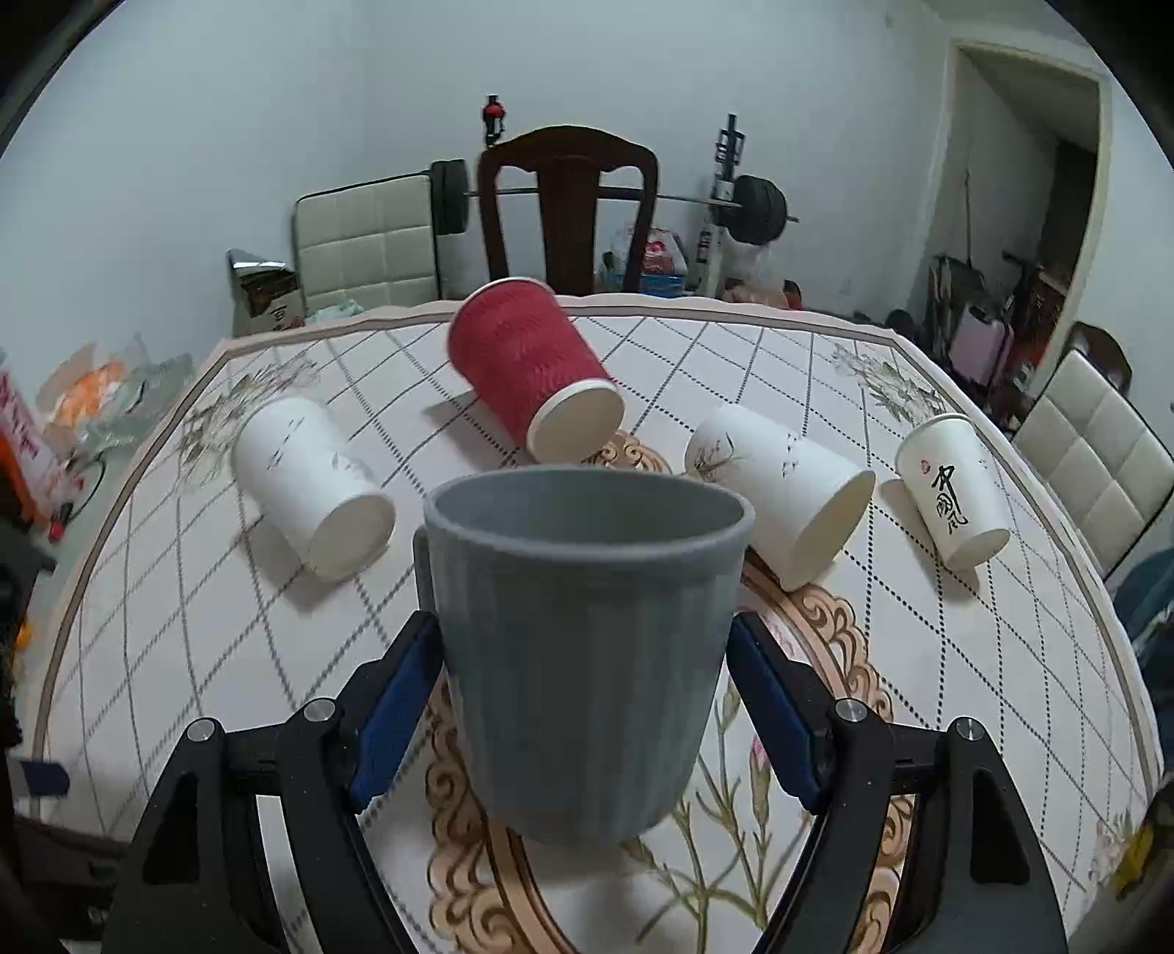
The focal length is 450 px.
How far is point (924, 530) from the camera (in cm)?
24.9
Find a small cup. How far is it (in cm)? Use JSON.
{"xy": [955, 494], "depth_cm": 21.1}
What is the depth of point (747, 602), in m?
0.21
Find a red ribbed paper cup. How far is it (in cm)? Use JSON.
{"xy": [515, 346], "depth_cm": 25.0}
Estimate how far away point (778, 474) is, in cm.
19.5
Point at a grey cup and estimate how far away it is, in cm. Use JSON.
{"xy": [580, 594], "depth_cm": 7.9}
